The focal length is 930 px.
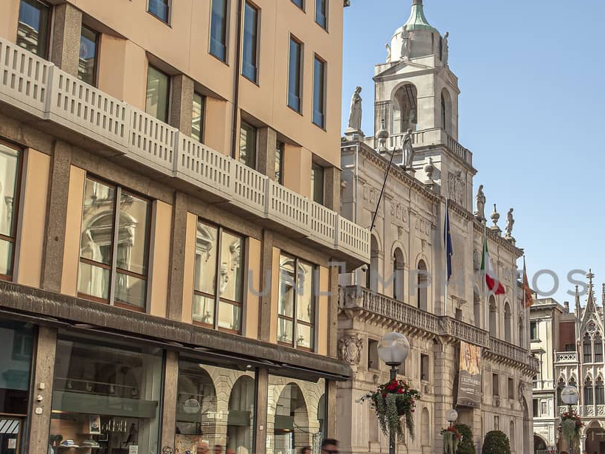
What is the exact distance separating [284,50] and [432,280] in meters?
26.2

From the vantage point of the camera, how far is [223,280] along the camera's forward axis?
25.0 metres

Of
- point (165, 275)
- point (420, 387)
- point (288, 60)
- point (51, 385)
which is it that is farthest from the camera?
point (420, 387)

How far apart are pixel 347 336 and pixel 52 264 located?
25435mm

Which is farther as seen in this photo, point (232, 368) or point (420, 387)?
point (420, 387)

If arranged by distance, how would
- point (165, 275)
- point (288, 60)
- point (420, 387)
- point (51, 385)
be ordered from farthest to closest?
point (420, 387) > point (288, 60) > point (165, 275) > point (51, 385)

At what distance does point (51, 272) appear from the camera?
19576 millimetres

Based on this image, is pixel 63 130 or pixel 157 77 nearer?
pixel 63 130

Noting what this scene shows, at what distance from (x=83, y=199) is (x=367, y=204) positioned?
26.7m

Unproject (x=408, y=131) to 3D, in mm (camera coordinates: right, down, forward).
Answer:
(6318, -5708, 55426)

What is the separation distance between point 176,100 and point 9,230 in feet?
20.8

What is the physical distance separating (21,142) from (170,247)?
16.2ft

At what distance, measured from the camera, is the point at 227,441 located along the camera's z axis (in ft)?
80.9

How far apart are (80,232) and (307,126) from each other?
1054 cm

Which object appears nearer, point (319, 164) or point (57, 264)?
point (57, 264)

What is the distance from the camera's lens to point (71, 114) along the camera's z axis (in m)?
19.9

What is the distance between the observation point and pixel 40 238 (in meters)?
19.6

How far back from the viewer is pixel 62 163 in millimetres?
20162

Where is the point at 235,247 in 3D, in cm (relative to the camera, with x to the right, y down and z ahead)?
(-178, 57, 2558)

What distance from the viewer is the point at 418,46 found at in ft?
187

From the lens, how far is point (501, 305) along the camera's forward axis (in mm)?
61634

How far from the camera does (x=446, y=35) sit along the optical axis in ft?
189

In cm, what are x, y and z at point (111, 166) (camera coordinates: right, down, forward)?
(-421, -132, 2148)
